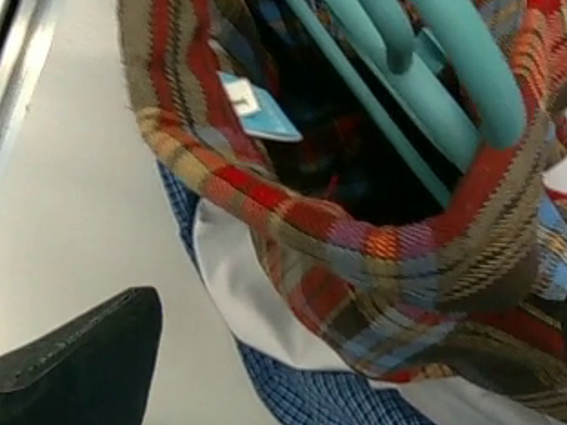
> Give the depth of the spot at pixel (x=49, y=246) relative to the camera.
502 mm
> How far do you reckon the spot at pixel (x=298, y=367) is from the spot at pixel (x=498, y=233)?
382 mm
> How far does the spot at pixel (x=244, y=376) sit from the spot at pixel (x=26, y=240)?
182 mm
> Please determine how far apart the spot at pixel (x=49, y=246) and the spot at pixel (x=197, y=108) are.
359 mm
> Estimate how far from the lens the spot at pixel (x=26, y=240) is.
497 mm
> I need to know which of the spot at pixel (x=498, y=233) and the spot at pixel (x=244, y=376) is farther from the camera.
the spot at pixel (x=244, y=376)
